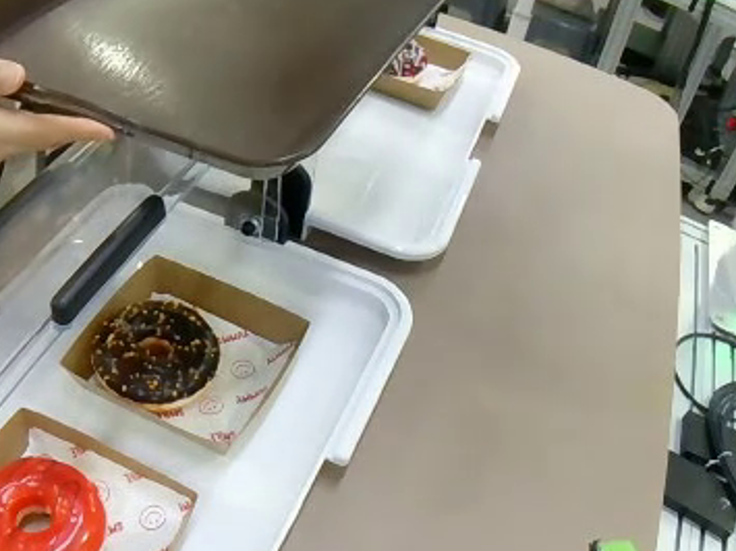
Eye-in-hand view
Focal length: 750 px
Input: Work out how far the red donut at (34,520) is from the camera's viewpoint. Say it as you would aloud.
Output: eighteen inches
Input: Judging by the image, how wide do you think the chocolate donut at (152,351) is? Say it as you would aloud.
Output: four inches
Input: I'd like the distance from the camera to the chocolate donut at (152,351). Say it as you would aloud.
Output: twenty-one inches
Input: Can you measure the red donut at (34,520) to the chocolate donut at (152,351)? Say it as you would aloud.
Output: six inches
